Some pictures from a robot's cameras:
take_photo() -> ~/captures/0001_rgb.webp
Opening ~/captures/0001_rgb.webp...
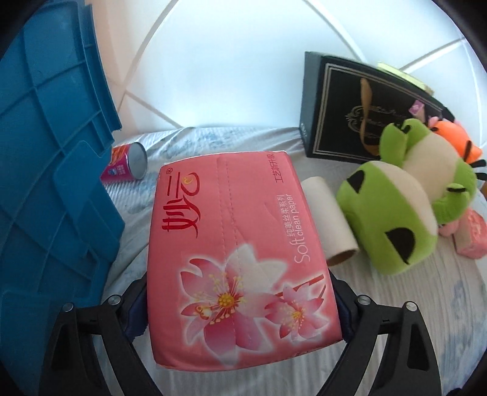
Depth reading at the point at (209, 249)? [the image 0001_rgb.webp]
8.6 centimetres
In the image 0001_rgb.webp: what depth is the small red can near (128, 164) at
25.9 centimetres
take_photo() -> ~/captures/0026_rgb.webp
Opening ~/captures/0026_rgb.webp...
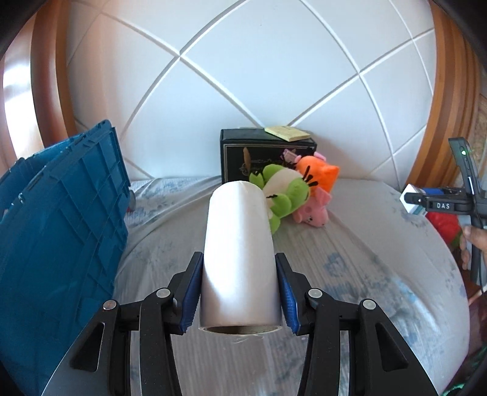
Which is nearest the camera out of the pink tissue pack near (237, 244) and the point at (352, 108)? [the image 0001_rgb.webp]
the pink tissue pack near (237, 244)
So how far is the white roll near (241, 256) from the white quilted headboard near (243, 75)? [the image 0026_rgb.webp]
56.8 centimetres
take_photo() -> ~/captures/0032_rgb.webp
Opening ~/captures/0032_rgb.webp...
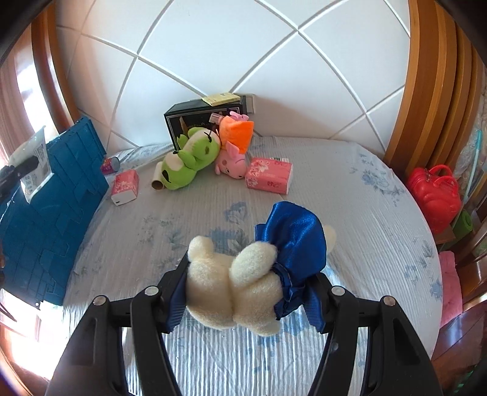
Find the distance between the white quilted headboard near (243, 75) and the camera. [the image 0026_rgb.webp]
47.1 centimetres
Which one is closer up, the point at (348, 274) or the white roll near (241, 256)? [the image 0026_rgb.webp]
the white roll near (241, 256)
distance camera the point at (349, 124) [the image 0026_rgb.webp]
57.1 centimetres
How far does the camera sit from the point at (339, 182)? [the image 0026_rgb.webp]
68.1 centimetres
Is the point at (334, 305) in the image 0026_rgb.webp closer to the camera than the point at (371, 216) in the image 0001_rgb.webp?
yes
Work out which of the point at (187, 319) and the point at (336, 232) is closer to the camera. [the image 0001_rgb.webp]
the point at (187, 319)
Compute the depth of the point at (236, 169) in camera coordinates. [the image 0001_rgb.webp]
11.1 centimetres
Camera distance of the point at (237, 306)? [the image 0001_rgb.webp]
7.3 centimetres
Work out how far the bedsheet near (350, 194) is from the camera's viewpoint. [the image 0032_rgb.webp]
49.1 centimetres
